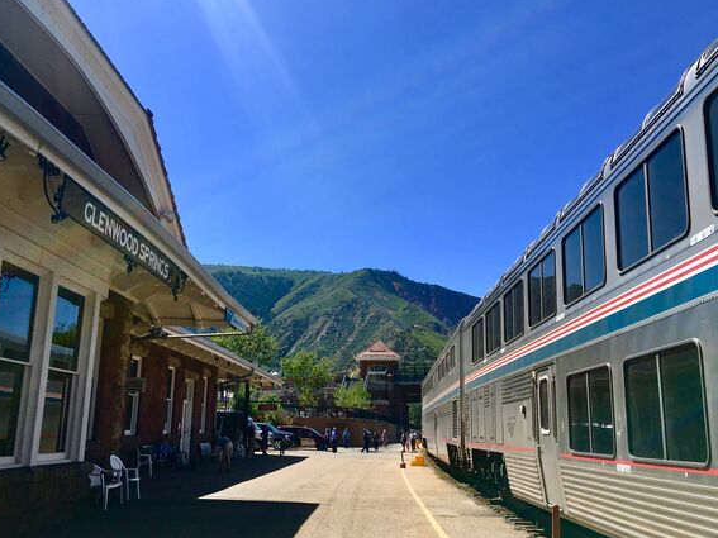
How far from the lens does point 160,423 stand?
19071 mm

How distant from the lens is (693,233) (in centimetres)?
520

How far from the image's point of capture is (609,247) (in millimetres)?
6979

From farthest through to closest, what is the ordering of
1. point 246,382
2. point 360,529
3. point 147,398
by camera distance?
1. point 246,382
2. point 147,398
3. point 360,529

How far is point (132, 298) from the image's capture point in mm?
12050

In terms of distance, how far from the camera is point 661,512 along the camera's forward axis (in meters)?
5.45

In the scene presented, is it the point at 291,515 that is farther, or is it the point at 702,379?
the point at 291,515

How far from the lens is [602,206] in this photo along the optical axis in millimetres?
7279

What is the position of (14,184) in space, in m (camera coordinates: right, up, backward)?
(-3.72, 0.92, -7.50)

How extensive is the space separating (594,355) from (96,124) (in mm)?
8589

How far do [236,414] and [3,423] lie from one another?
2403cm

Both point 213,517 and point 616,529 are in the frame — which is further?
point 213,517

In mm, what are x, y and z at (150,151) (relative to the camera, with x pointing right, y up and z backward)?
(-4041, 2278, -13450)

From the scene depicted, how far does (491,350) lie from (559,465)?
486cm

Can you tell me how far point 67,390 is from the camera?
9657 mm

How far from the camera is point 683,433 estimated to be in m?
5.14

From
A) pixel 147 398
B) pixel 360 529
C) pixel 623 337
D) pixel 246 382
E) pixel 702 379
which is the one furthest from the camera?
pixel 246 382

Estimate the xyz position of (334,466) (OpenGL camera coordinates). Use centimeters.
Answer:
(-84, -690, -2458)

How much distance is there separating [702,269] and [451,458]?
15.4 meters

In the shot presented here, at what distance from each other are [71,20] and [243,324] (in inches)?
228

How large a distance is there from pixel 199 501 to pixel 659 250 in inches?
376

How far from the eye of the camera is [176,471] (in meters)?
19.3

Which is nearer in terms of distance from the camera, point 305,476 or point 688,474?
point 688,474
